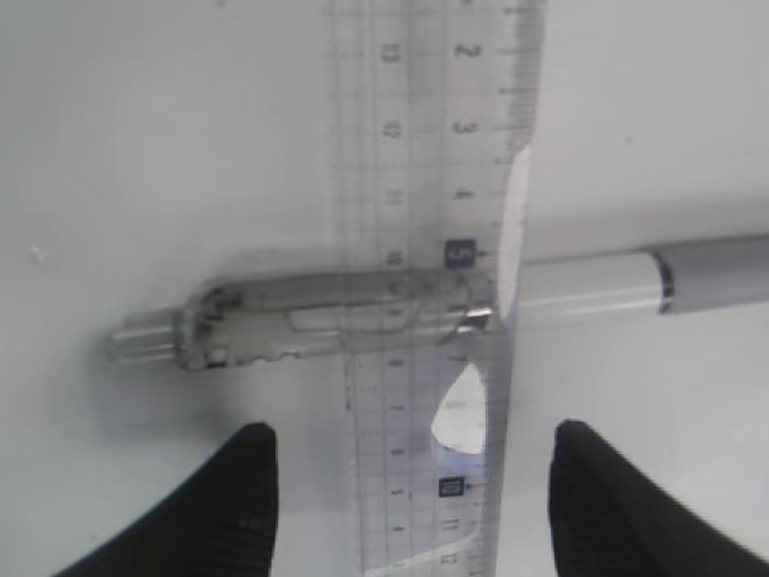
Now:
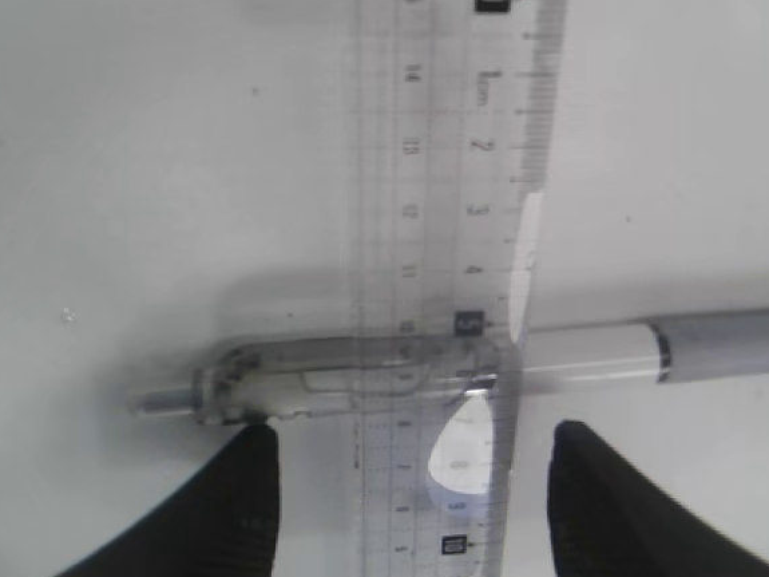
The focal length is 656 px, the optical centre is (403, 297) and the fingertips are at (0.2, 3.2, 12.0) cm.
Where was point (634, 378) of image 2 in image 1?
[635, 309]
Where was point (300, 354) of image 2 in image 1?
[284, 291]
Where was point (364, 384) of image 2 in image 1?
[352, 322]
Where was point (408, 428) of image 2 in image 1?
[400, 367]
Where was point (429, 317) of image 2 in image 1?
[418, 249]
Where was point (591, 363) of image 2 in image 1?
[590, 295]
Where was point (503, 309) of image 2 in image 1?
[496, 238]
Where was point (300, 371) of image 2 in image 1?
[284, 310]
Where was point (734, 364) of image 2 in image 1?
[741, 292]
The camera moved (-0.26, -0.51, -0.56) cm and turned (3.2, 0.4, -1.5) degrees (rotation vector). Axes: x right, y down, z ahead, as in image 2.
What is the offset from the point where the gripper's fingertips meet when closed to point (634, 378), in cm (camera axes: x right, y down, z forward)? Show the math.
Same point in image 1: (635, 309)
Lens distortion: small
Without the rotation = (635, 309) rotated by (-3.2, -0.4, 1.5) degrees = (630, 352)
Shift in y = 352 − 378 = -26 px
Pixels from centre = 352 − 297 = 55 px
Depth = (focal length × move down − pixels from centre × move ahead) / shift = (656 × (-0.51) − 55 × (-0.56)) / (-26) = (-334.56 − (-30.8)) / (-26) = -303.76 / (-26) = 11.7 cm
Right of the camera = (x − centre x) × depth / focal length = (634 − 403) × 11.7 / 656 = 4.1 cm
Down from the camera = (y − centre y) × depth / focal length = (378 − 297) × 11.7 / 656 = 1.4 cm
From the fingertips = (right, down, depth) − fingertips = (4.1, 1.4, 11.7) − (0.2, 3.2, 12.0) = (3.9, -1.8, -0.3) cm
Between the fingers? maybe
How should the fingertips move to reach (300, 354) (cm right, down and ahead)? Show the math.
Same point in image 1: (284, 291)
Lens distortion: small
Without the rotation = (284, 291) rotated by (-3.2, -0.4, 1.5) degrees = (279, 324)
Shift in y = 324 − 354 = -30 px
Pixels from centre = 324 − 297 = 27 px
Depth = (focal length × move down − pixels from centre × move ahead) / shift = (656 × (-0.51) − 27 × (-0.56)) / (-30) = (-334.56 − (-15.12)) / (-30) = -319.44 / (-30) = 10.6 cm
Right of the camera = (x − centre x) × depth / focal length = (300 − 403) × 10.6 / 656 = -1.7 cm
Down from the camera = (y − centre y) × depth / focal length = (354 − 297) × 10.6 / 656 = 0.9 cm
From the fingertips = (right, down, depth) − fingertips = (-1.7, 0.9, 10.6) − (0.2, 3.2, 12.0) = (-1.9, -2.3, -1.4) cm
Between the fingers? no
